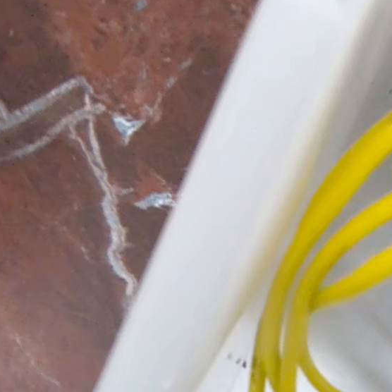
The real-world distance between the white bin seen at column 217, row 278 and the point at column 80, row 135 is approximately 100 mm.
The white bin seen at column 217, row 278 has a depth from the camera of 52 mm.
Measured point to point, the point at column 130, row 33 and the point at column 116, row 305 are 70 mm apart.
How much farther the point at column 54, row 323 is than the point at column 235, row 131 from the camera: 97 mm.
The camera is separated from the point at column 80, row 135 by 144 mm.
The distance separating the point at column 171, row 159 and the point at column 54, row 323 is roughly 57 mm.
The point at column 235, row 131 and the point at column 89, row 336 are 109 mm apart.
